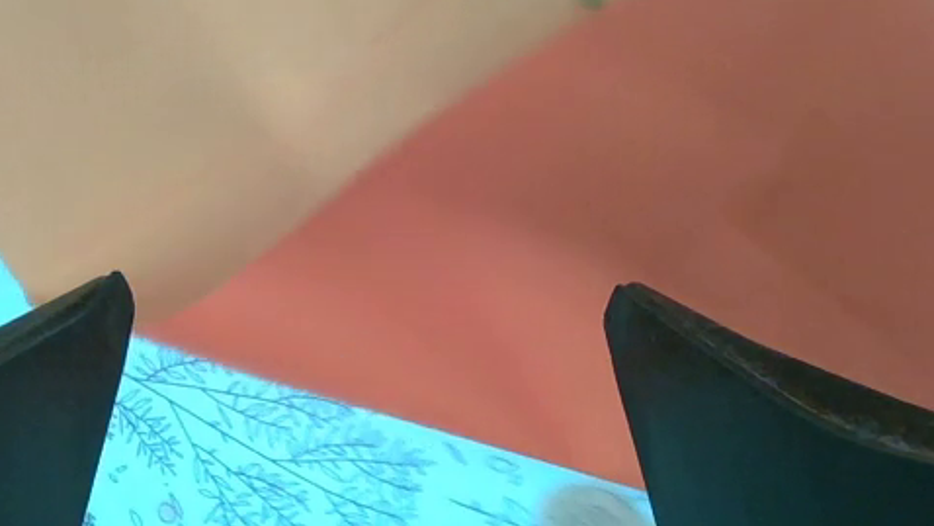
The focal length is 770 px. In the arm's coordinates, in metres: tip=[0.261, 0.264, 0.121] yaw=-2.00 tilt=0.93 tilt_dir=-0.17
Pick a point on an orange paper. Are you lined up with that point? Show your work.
Orange paper: at (759, 141)
Where the gripper would land if lowered vertically: (477, 264)
Error right in the image ≈ 0.084 m
Error up in the image ≈ 0.038 m
Image right, in the arm's axes = (cos(yaw), sin(yaw)) = (cos(-2.00), sin(-2.00)) = (-0.416, -0.909)
Image up, in the arm's axes = (-sin(yaw), cos(yaw)) = (0.909, -0.416)
Move = error right × image right + error up × image up = 0.084 × (-0.416, -0.909) + 0.038 × (0.909, -0.416) = (0.000, -0.092) m
Target = tip + move = (0.261, 0.264) + (0.000, -0.092) = (0.261, 0.172) m
Distance to move = √(0.000² + (-0.092)²) = 0.092 m
Lined up (within 0.02 m)? 0.092 ≥ 0.02, so no
